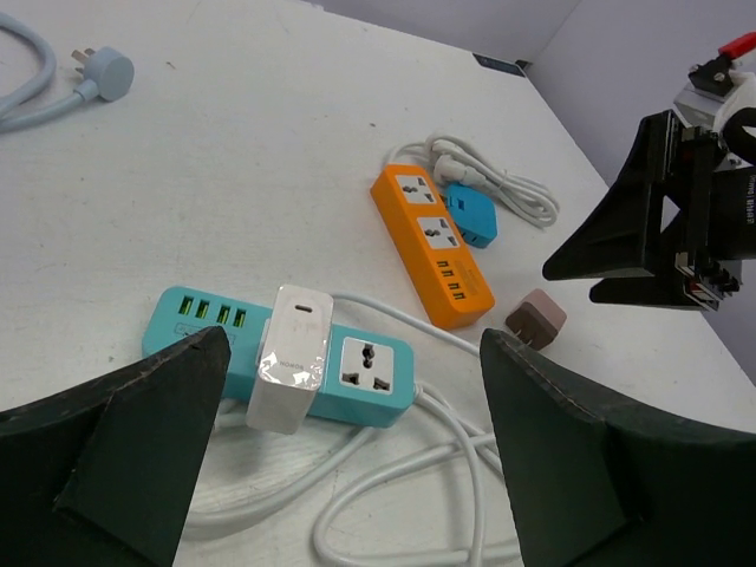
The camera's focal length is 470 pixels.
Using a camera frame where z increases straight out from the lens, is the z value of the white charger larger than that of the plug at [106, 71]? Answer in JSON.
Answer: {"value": "no"}
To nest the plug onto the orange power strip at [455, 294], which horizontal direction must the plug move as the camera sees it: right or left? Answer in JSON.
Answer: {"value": "right"}
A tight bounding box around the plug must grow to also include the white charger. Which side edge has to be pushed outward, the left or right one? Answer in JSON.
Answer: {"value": "right"}
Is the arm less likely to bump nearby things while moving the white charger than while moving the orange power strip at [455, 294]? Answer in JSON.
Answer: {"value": "yes"}
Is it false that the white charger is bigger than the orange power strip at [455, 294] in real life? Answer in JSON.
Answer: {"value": "yes"}
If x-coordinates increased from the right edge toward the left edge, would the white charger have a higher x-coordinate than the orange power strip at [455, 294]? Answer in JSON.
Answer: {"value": "yes"}
